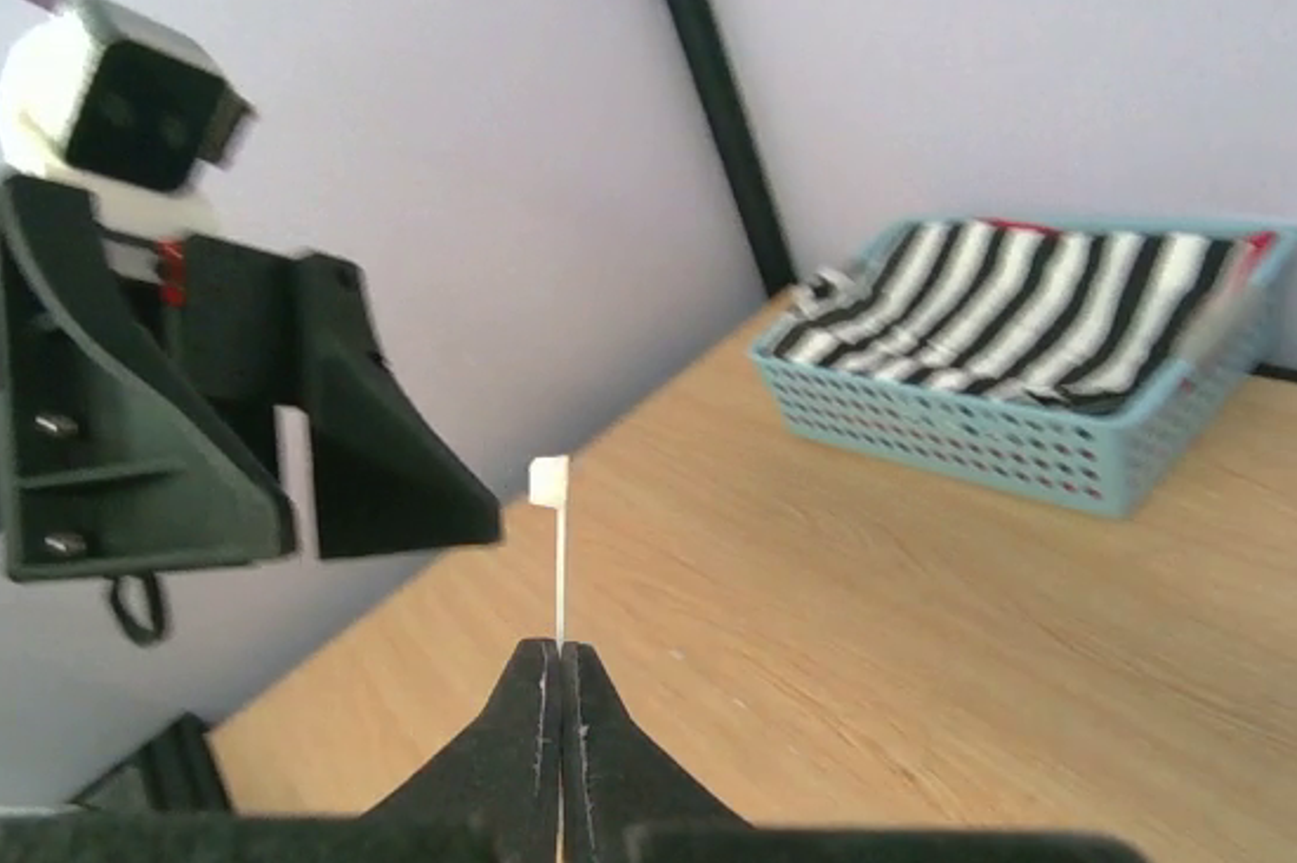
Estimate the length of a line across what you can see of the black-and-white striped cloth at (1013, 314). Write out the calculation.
Physical size: about 26.8 cm
Edge pixels: (795, 303), (1191, 323)
Size in pixels = sqrt((1191 - 795)^2 + (323 - 303)^2) = 397 px
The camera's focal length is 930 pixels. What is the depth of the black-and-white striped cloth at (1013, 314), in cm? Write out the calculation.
Distance = focal length * physical size / size in pixels = 930 * 26.8 / 397 = 62.8 cm
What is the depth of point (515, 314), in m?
0.86
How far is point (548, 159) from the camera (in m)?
0.82
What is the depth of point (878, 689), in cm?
54.2
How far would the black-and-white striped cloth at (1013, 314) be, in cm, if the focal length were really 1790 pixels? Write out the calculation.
Distance = focal length * physical size / size in pixels = 1790 * 26.8 / 397 = 120.8 cm
